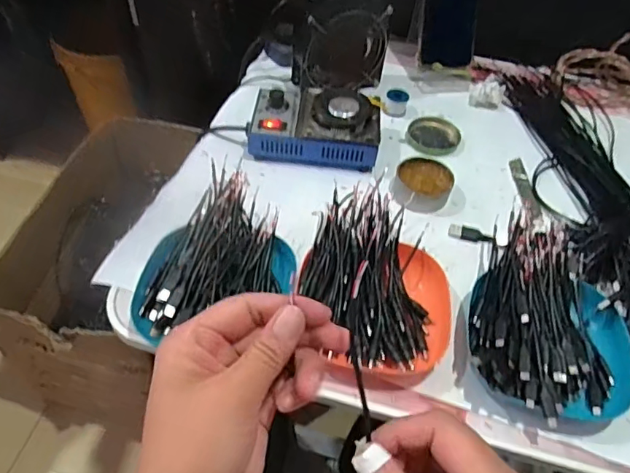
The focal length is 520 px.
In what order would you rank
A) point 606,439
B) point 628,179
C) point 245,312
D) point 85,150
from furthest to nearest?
point 85,150 > point 628,179 > point 606,439 > point 245,312

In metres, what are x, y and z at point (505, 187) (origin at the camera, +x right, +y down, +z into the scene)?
(0.225, -0.058, 0.616)

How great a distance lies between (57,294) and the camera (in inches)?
36.65

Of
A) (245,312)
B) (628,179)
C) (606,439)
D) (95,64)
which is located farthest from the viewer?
(95,64)

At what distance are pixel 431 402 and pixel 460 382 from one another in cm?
3.3

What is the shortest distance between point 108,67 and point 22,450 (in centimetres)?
79.7

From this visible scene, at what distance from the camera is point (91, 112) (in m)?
1.219

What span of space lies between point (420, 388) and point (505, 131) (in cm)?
38.7

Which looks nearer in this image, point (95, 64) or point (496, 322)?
point (496, 322)

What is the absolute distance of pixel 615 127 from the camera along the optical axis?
68.8 centimetres

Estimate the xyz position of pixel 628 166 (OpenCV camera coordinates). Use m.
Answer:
(0.385, -0.086, 0.646)

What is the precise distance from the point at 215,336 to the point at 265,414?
58 mm

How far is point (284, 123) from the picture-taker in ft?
1.969

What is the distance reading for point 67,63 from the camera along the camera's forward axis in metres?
1.155

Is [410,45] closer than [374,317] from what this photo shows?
No

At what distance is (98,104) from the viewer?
1.205 m

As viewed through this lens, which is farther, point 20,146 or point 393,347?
point 20,146

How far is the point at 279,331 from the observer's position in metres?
0.268

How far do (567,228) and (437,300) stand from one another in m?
0.193

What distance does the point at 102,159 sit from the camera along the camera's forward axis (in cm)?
94.7

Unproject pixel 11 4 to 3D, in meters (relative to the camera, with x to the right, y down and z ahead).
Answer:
(-0.586, -0.447, 0.994)

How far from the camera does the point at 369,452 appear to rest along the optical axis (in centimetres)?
25.6

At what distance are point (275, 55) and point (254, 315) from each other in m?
0.579
